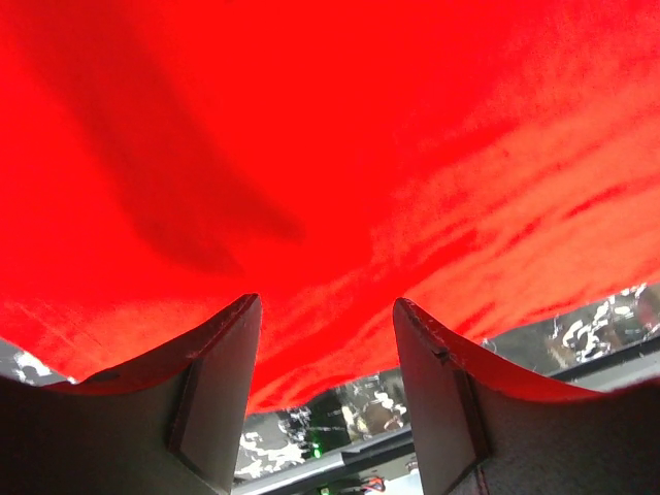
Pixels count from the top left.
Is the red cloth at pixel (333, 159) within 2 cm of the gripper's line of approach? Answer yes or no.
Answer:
no
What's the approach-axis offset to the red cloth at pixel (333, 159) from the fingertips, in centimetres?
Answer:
2.1 cm
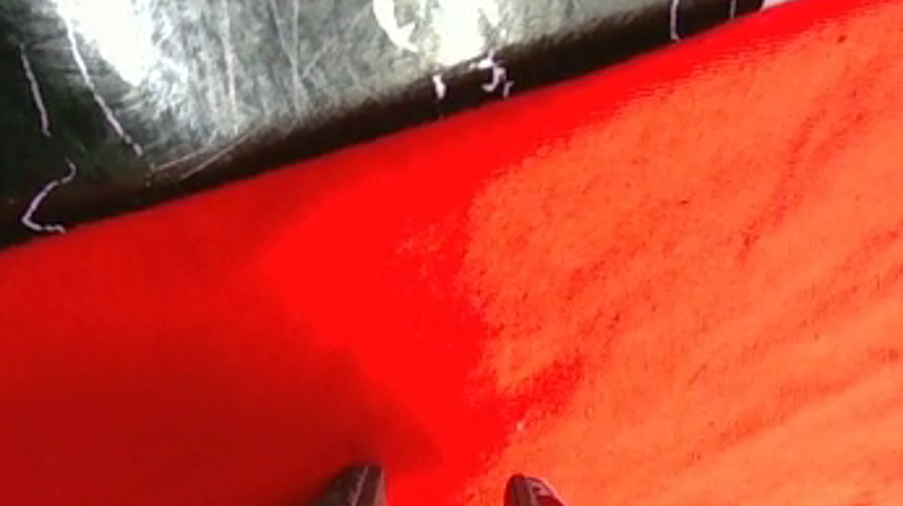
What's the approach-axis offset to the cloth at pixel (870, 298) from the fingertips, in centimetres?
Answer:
6.7 cm
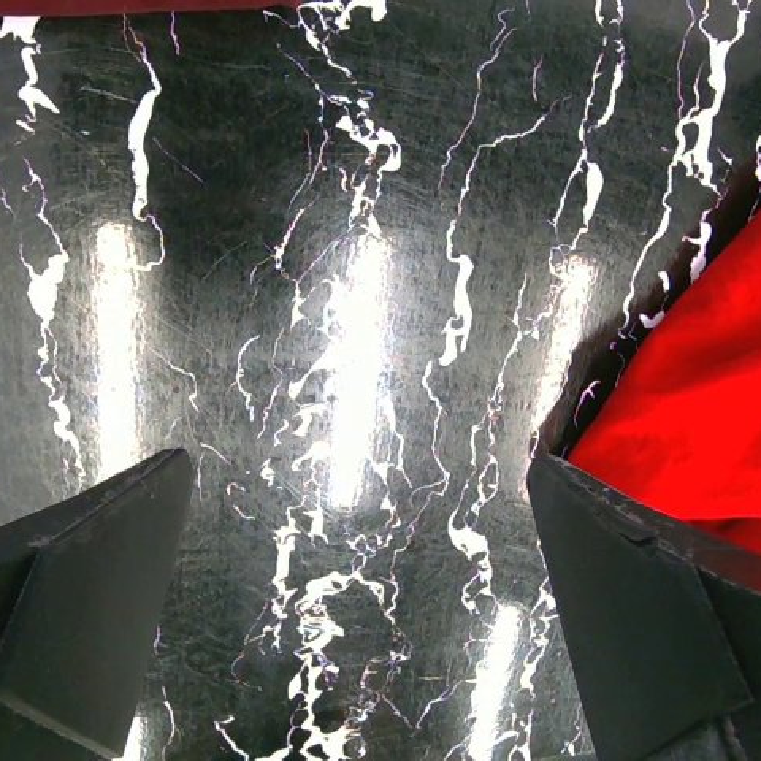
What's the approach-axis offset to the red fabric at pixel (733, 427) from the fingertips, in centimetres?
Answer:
8.7 cm
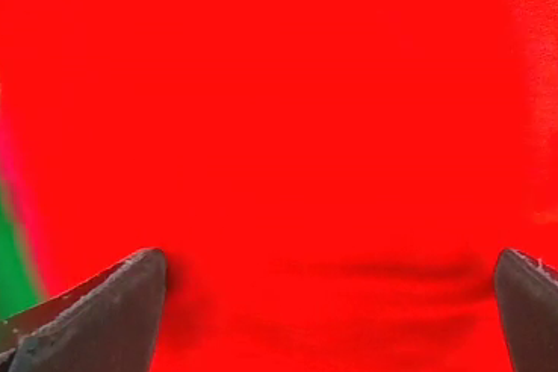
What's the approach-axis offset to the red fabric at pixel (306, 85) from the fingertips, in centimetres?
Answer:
4.7 cm
